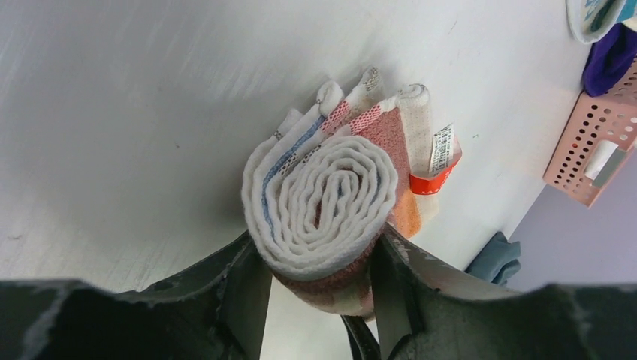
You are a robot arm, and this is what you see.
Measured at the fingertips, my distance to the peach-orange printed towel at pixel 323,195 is 36 mm.
